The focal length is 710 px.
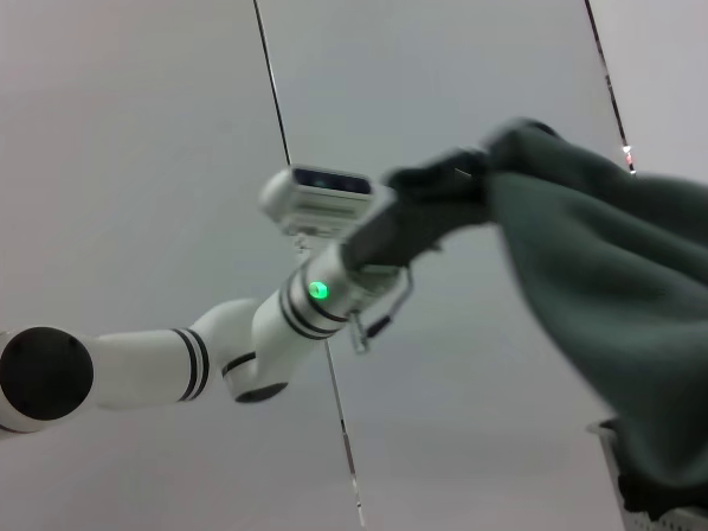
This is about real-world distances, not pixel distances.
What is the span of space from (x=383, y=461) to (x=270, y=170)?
1.119ft

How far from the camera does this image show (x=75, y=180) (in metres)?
0.759

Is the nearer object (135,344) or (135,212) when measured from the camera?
(135,344)

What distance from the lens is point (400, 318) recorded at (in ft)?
2.614

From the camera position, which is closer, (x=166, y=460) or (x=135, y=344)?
(x=135, y=344)

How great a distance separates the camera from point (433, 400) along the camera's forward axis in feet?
2.585

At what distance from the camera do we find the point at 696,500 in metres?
0.390

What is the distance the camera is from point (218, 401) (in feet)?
2.452

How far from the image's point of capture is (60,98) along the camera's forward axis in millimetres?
769

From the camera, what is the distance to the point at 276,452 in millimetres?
748

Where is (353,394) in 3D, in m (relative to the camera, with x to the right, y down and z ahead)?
(-0.001, 0.139, 0.774)

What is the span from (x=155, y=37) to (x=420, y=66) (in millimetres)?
302

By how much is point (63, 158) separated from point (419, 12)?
0.438m

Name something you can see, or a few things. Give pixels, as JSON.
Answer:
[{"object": "towel", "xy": [606, 317]}]

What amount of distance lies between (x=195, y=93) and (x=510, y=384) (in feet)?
1.566

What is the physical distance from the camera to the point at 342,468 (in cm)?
75.7

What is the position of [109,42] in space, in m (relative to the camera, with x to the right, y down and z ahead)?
(-0.266, -0.243, 0.788)

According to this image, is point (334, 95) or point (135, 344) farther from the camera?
point (334, 95)
